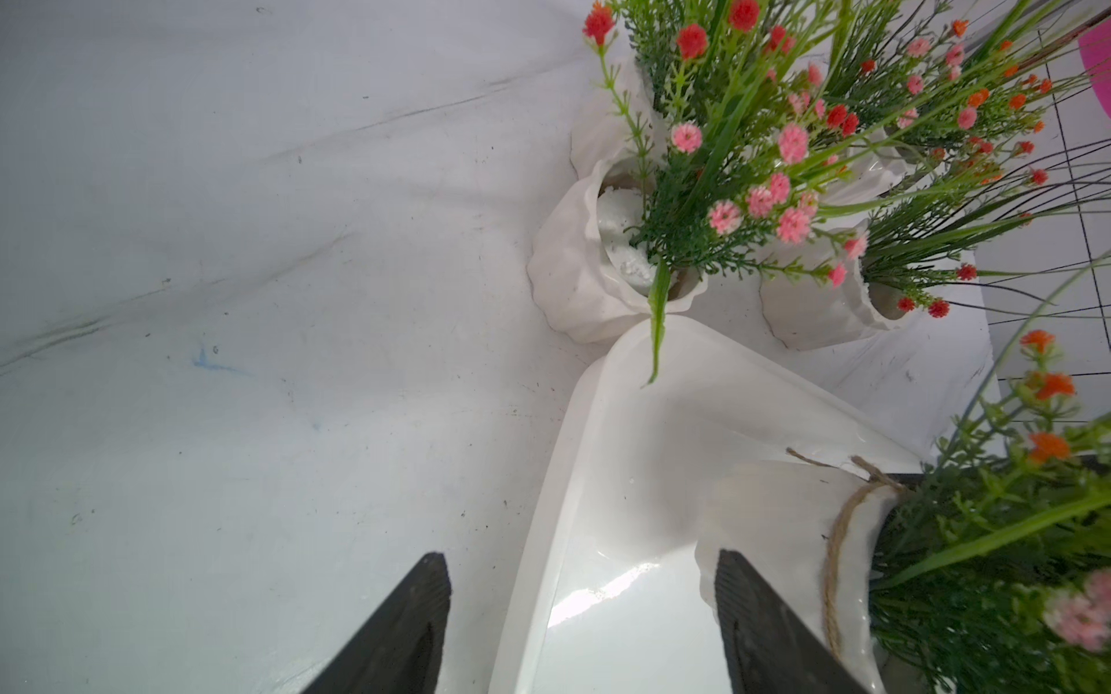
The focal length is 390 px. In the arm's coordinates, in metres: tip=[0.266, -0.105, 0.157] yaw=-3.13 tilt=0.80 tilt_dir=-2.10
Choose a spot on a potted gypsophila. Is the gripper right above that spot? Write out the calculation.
Potted gypsophila: pixel (981, 601)
Where the gripper would land: (456, 490)
Gap right in the picture ≈ 0.125 m
Gap up in the picture ≈ -0.017 m
Picture right, in the arm's axes = (cos(yaw), sin(yaw)) = (cos(-3.13), sin(-3.13)) = (-1.000, -0.012)
Picture up, in the arm's axes = (-sin(yaw), cos(yaw)) = (0.012, -1.000)
Move = gap right · picture right + gap up · picture up = 0.125 · (-1.000, -0.012) + (-0.017) · (0.012, -1.000) = (-0.125, 0.016) m
Goal = tip + move = (0.266, -0.105) + (-0.125, 0.016) = (0.141, -0.089) m
Distance to move = √((-0.125)² + 0.016²) = 0.126 m
Lined up (within 0.02 m)? 0.126 ≥ 0.02, so no
